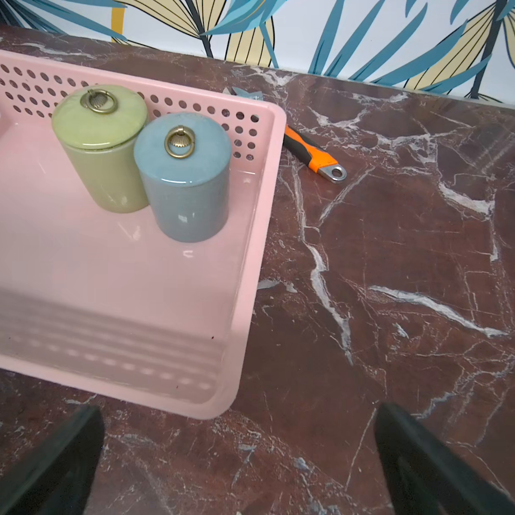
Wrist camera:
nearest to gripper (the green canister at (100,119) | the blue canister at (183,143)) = blue canister
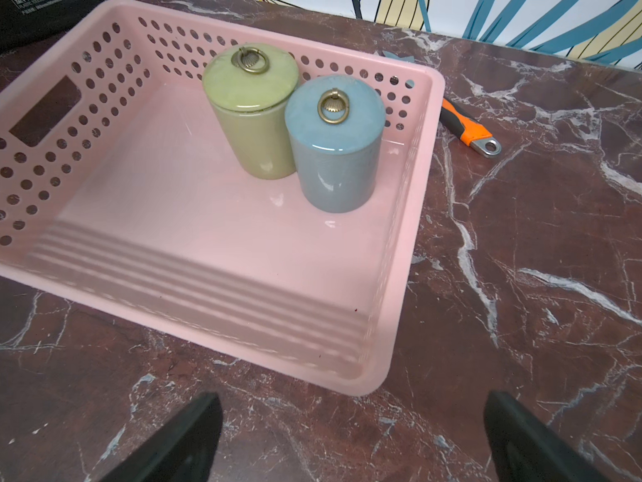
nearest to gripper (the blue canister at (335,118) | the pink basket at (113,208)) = blue canister
